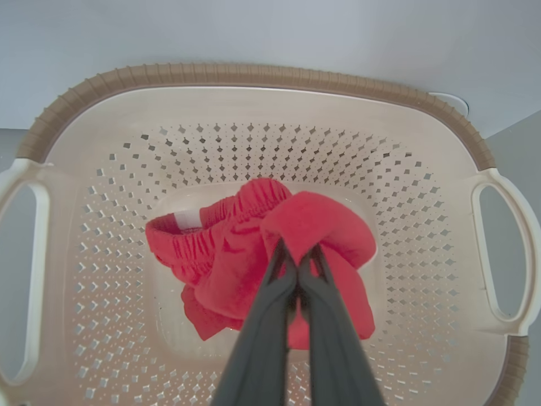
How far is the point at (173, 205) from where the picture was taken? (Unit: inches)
Maybe 12 in.
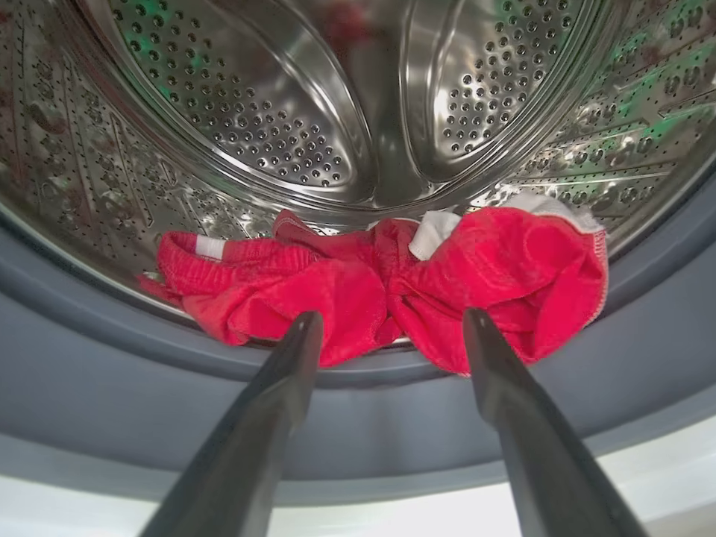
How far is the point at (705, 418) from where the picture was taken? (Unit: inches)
Maybe 5 in.
